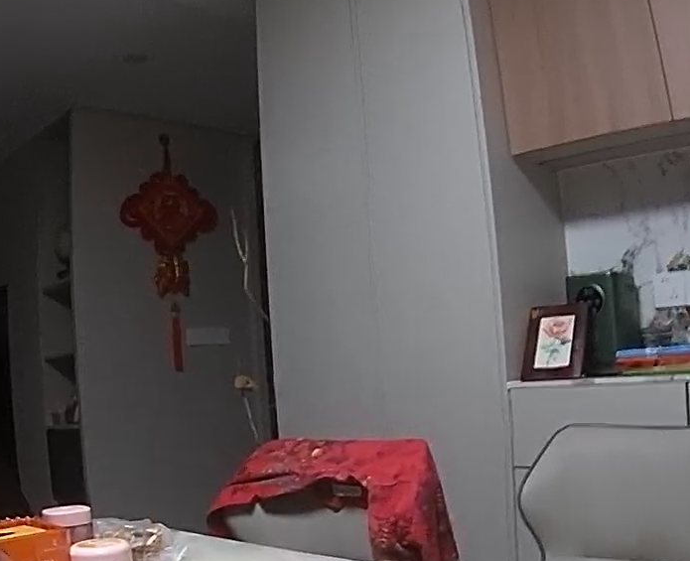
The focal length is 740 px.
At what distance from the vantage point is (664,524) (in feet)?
3.631

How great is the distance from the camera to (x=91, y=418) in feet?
10.111

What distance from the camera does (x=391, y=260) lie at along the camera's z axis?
6.057 feet

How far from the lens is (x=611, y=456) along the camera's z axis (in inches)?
48.38

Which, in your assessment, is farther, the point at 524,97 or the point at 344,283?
the point at 344,283

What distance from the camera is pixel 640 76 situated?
4.966 ft

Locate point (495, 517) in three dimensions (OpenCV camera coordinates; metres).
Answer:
(0.338, 0.523, 1.577)

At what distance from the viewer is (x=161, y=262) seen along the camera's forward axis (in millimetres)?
3451

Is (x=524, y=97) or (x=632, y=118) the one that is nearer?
(x=632, y=118)

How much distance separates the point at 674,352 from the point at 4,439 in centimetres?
340.3

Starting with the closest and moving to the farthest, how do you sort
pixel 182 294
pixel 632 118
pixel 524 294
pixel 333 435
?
pixel 632 118 < pixel 524 294 < pixel 333 435 < pixel 182 294

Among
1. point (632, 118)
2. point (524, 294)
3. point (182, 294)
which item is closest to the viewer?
point (632, 118)

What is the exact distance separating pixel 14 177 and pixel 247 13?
185.0 centimetres

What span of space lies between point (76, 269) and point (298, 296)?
5.010 ft

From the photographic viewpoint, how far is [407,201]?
71.99 inches

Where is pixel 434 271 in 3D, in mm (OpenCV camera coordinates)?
(209, -23, 1754)

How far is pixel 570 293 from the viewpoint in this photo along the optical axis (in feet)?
5.705

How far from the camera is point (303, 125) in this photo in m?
2.100

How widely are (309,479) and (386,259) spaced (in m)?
0.654

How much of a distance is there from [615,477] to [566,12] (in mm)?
1085

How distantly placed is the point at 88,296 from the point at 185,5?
1.375 m

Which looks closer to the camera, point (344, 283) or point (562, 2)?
point (562, 2)

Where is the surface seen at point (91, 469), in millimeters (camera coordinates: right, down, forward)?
(-1109, 788, 3032)
